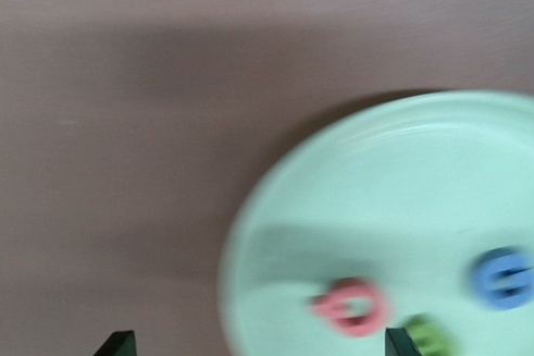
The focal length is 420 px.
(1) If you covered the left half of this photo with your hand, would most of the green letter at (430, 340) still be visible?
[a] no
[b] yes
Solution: b
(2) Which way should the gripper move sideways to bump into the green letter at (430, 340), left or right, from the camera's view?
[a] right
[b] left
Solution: a
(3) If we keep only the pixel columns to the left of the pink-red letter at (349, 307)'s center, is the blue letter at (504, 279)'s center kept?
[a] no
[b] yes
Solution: a
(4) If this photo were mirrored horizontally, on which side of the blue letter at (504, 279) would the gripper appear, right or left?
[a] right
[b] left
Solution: a
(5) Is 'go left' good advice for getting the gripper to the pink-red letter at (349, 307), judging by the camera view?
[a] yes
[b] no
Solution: b
